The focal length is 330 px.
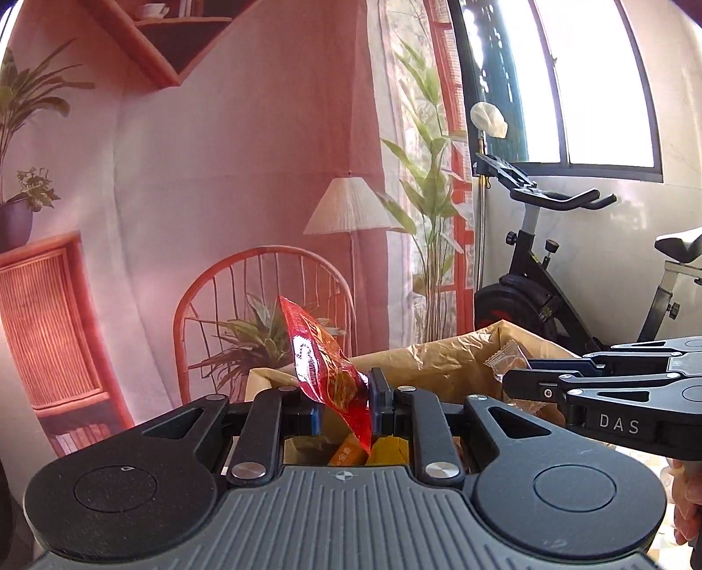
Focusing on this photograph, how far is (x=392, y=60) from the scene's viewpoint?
2.260 ft

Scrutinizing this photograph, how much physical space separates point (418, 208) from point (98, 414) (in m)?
0.870

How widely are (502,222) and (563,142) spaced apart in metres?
0.515

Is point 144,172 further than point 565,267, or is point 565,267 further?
point 565,267

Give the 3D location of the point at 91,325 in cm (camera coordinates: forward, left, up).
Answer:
(43.3, 42.8, -5.0)

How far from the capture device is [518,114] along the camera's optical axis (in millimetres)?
1336

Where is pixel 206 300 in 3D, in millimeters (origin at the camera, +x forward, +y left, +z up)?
(562, 251, -7)

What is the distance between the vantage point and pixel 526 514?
0.043 metres

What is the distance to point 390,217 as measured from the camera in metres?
0.773

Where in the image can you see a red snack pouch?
(327, 364)

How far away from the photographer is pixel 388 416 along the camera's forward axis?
101mm

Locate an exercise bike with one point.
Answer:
[539,279]

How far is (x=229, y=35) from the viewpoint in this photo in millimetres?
461

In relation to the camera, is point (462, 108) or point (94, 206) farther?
point (462, 108)

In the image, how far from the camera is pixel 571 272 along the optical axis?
1161mm

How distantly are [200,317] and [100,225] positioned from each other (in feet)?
0.815

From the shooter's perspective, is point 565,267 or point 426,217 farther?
point 565,267

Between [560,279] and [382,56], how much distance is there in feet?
3.707

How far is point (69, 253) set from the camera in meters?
0.392
